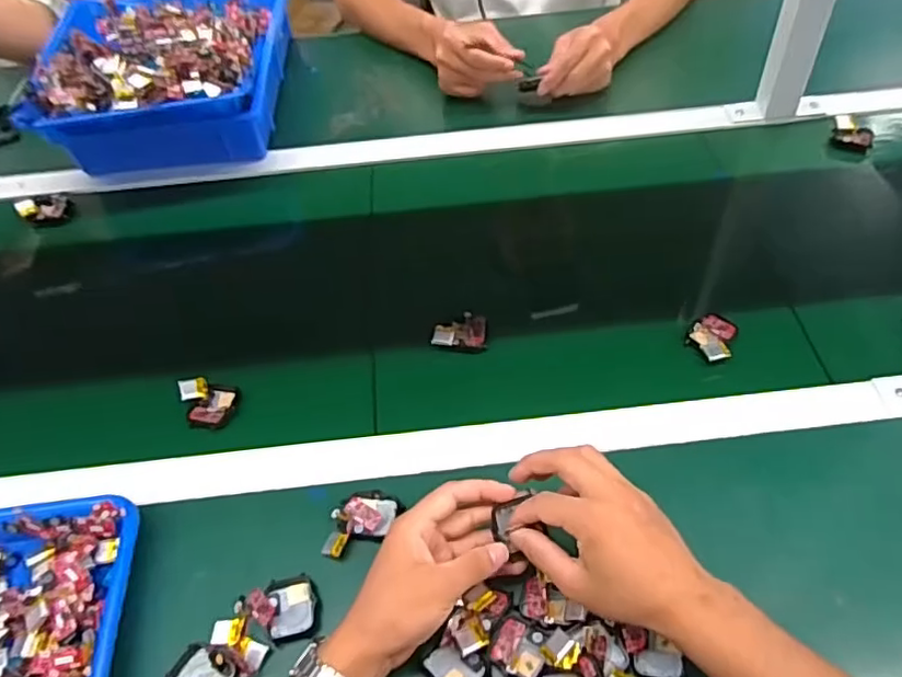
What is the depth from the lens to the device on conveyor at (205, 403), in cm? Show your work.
Edges: (180, 398), (240, 398)
Real span across the line of sight: about 5.4 cm
Span in the image = 240 - 180 = 60 px
Focal length: about 650 px
Distance from the camera = focal length * real span / span in the image = 650 * 5.4 / 60 = 58.5 cm
